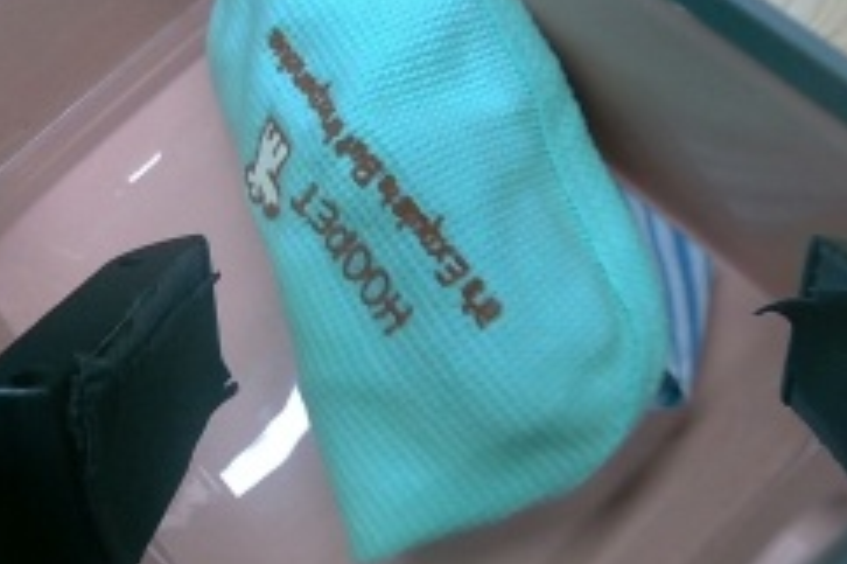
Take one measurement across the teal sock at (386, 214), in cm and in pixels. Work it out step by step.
Actual size ≈ 8.7 cm
Edge pixels: (271, 252), (591, 149)
Size in the image = √((591 − 271)² + (252 − 149)²) = 336 px
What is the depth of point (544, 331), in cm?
17.0
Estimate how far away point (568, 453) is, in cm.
17.3
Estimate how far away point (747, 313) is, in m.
0.213
